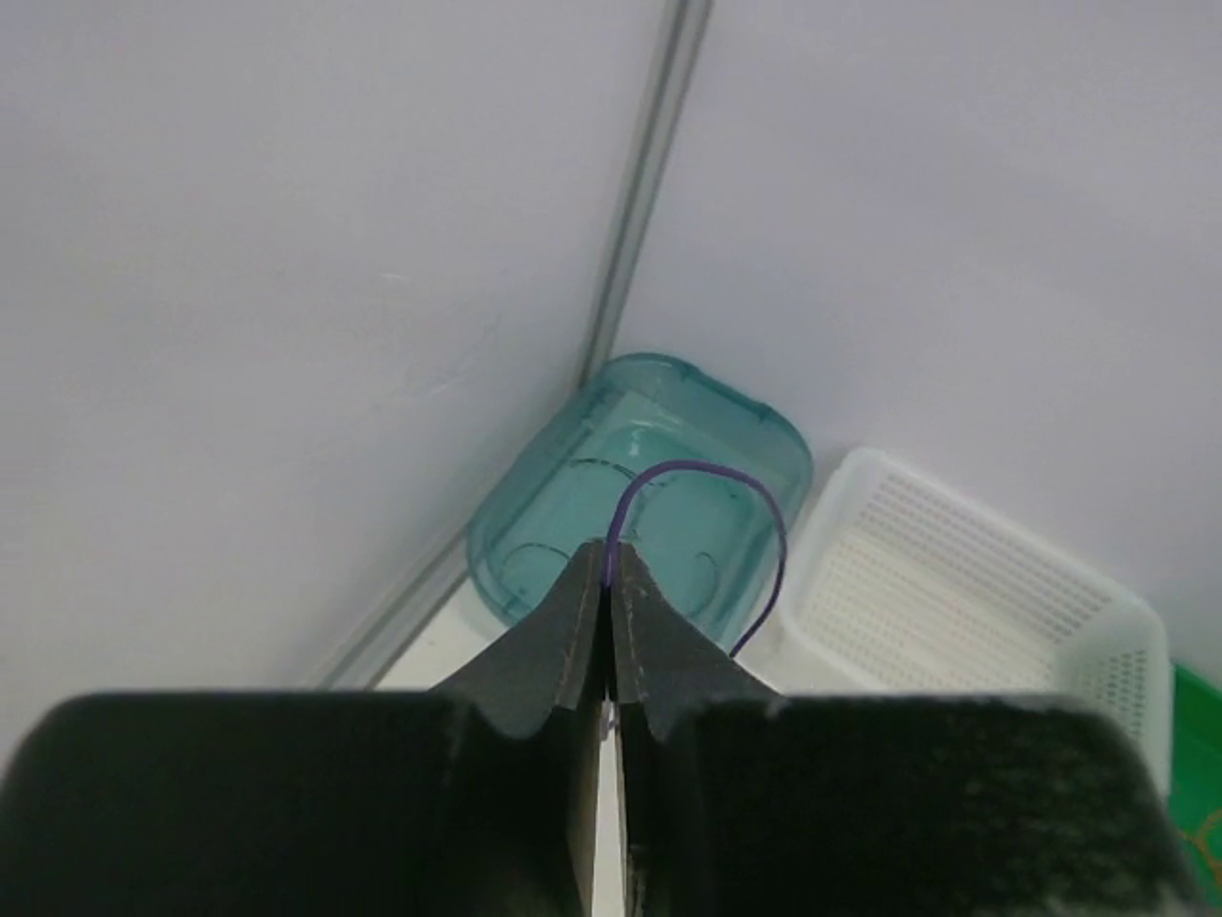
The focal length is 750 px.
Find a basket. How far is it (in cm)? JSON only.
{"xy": [923, 597], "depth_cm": 79.9}
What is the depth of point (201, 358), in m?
0.34
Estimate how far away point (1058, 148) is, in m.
0.53
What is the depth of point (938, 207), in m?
0.60
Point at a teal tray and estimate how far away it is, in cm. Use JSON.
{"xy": [652, 409], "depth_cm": 87.4}
